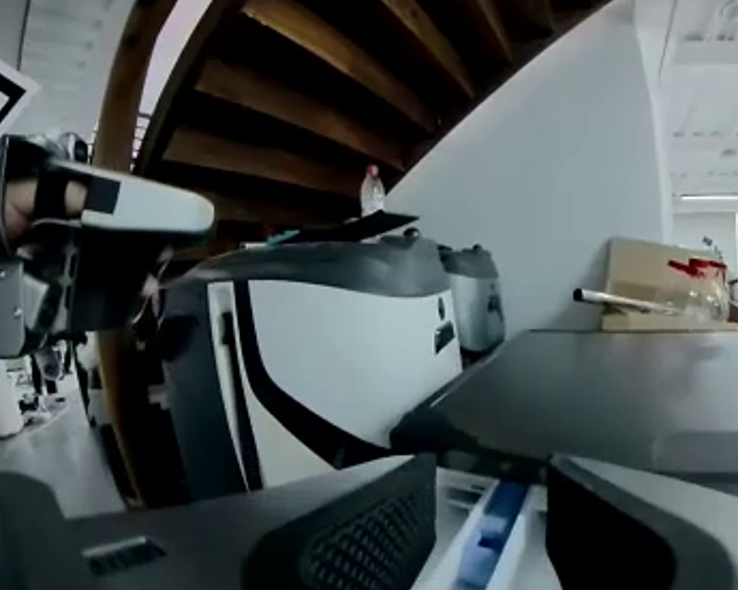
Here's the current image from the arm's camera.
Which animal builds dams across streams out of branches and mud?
The beaver
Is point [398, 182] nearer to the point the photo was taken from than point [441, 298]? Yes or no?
No.
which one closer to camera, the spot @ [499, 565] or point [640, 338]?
The spot @ [499, 565].
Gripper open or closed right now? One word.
Open
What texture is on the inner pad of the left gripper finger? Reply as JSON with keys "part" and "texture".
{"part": "left finger pad", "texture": "raised grid of small bumps"}
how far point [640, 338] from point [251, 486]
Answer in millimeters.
834mm.
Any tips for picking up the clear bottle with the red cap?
Grip it gently around the body and keep it upright so the thin plastic doesn't crush or tip.
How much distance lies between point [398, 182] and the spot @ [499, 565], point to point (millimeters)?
1895mm.
